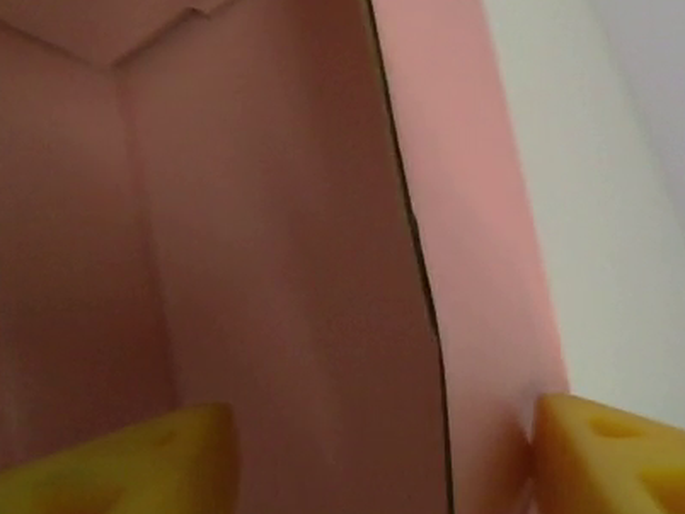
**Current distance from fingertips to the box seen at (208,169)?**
My estimate: 7.8 cm.

